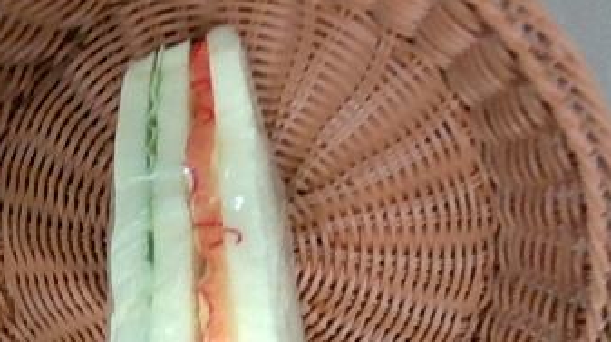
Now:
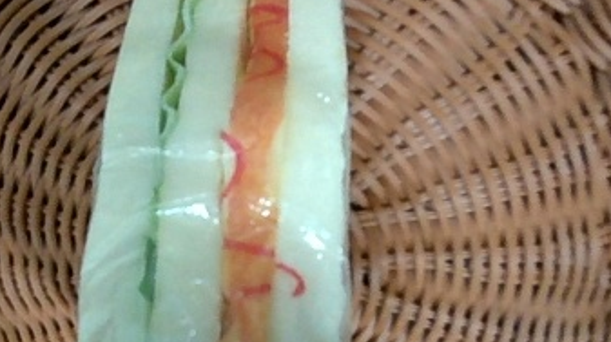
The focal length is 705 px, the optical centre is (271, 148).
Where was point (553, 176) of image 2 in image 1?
[430, 146]
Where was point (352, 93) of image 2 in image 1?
[282, 117]
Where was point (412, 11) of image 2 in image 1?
[311, 56]
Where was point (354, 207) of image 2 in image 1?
[300, 192]
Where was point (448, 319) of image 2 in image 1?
[381, 257]
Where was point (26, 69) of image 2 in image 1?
[64, 143]
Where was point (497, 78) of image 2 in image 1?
[377, 88]
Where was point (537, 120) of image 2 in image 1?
[410, 111]
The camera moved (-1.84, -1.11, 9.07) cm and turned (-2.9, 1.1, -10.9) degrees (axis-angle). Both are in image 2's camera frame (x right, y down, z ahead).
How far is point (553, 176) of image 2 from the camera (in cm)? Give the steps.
Match in image 1: (430, 146)
Lens distortion: small
Without the rotation = (430, 146) rotated by (2.9, -1.1, 10.9) degrees = (417, 139)
Parallax in x = 417 − 553 = -136 px
Pixels from centre = 417 − 271 = 146 px
Depth = (focal length × move right − pixels from centre × move ahead) ÷ parallax = (705 × (-1.84) − 146 × 9.07) ÷ (-136) = (-1297.2 − 1324.22) ÷ (-136) = -2621.42 ÷ (-136) = 19.3 cm
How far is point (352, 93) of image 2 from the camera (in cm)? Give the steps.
Match in image 1: (282, 117)
Lens distortion: small
Without the rotation = (282, 117) rotated by (2.9, -1.1, 10.9) degrees = (278, 83)
Parallax in x = 278 − 352 = -74 px
Pixels from centre = 278 − 271 = 7 px
Depth = (focal length × move right − pixels from centre × move ahead) ÷ parallax = (705 × (-1.84) − 7 × 9.07) ÷ (-74) = (-1297.2 − 63.49) ÷ (-74) = -1360.69 ÷ (-74) = 18.4 cm
